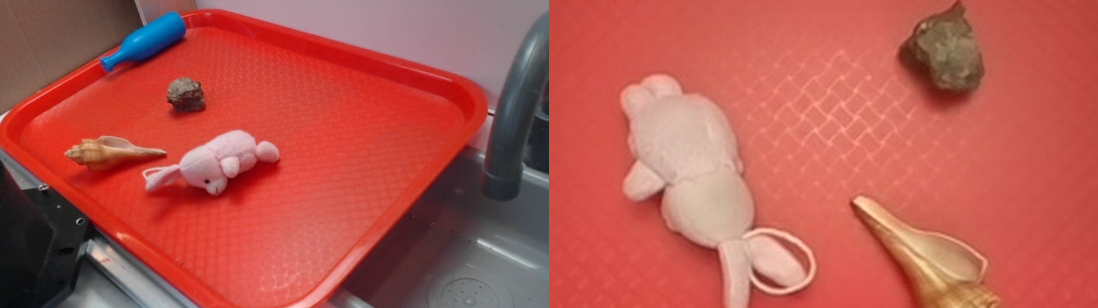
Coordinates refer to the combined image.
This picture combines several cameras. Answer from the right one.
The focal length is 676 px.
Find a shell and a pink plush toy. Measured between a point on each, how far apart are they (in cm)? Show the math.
Shell: at (937, 274), depth ≈ 27.2 cm
Pink plush toy: at (695, 180), depth ≈ 25.9 cm
Difference in the image plane ≈ 10.3 cm
Depth difference = 27.2 − 25.9 = 1.3 cm
Straight-line distance = √(difference in the image plane² + depth difference²) = √(10.3² + 1.3²) = 10.4 cm
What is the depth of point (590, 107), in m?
0.29
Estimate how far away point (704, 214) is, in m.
0.26
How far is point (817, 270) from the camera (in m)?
0.29
